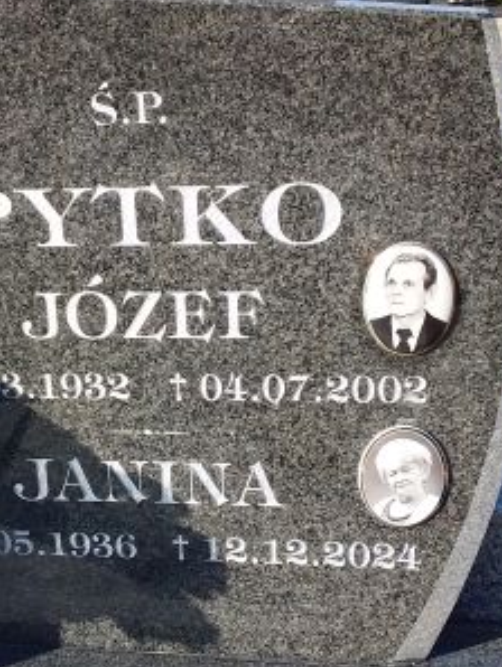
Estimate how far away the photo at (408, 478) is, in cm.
115.1
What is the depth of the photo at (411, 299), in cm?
109.4
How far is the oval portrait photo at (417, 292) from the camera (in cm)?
109.4
